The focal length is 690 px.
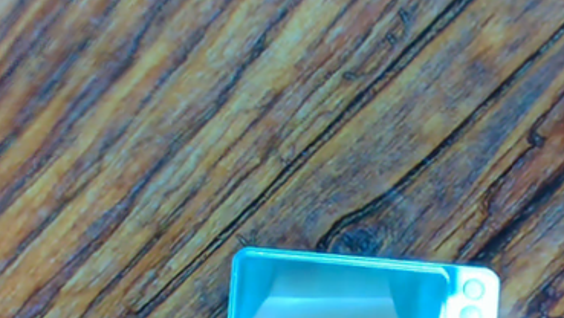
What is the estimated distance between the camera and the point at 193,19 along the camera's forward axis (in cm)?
33.3

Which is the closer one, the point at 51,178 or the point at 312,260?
the point at 312,260

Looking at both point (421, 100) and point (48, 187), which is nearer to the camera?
point (421, 100)

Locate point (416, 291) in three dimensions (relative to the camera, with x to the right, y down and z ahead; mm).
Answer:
(61, 60, 310)

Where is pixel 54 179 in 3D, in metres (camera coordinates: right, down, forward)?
(-0.110, 0.010, 0.341)

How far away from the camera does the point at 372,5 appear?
323 mm

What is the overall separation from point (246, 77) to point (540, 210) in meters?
0.151

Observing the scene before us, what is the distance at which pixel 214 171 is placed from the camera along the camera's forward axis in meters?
0.332

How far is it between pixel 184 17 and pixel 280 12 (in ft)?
0.150

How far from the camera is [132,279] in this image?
33.7 centimetres

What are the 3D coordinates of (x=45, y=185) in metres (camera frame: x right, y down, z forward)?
(-0.114, 0.013, 0.342)

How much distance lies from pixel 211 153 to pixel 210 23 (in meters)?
0.061

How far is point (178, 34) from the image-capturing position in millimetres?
334

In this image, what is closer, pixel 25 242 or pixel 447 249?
pixel 447 249

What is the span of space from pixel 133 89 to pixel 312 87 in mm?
85

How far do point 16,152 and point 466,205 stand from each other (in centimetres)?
21.7

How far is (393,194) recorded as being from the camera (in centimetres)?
32.1

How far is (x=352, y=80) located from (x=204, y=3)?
78mm

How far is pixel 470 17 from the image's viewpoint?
317 mm

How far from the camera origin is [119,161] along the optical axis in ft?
1.106

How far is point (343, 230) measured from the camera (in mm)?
324
